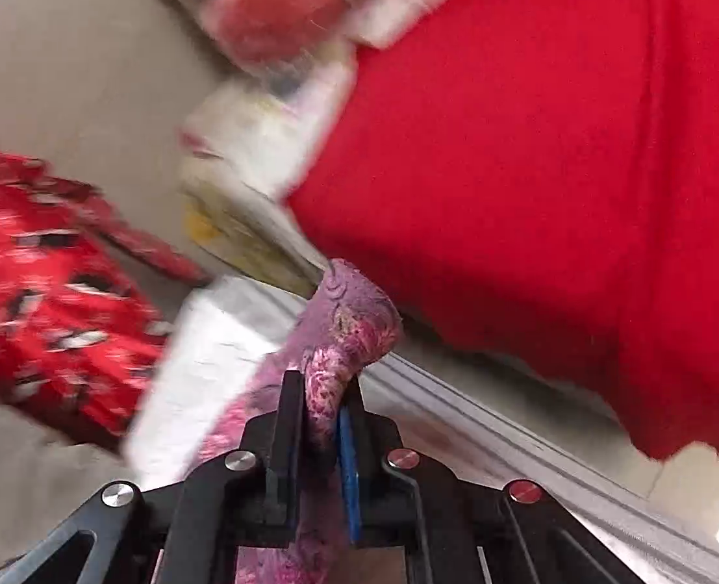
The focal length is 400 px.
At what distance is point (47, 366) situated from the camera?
247 millimetres

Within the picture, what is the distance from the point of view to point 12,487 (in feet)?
0.61

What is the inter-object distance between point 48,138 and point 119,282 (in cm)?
31.8

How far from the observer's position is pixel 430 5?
0.28m

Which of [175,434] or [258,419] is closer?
[258,419]

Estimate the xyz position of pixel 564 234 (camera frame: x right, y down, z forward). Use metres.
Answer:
(0.092, -0.025, 0.161)

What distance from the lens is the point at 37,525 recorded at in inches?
7.58

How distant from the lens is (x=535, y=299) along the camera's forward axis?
16.7 centimetres

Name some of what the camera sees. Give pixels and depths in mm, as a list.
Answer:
- red patterned cloth [15,288]: 241 mm
- large red cloth [567,157]: 169 mm

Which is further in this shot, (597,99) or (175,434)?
(175,434)

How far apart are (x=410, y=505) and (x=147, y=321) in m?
0.33

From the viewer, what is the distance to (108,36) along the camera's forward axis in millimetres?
423

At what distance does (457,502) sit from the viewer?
0.06 meters

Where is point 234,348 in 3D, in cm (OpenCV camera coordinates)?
(-7.6, 3.5, 23.3)

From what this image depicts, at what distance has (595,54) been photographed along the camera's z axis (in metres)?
0.17

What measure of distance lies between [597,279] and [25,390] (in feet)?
1.24

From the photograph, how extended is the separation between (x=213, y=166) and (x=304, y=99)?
6.00 inches

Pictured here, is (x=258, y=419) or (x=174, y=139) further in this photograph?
(x=174, y=139)
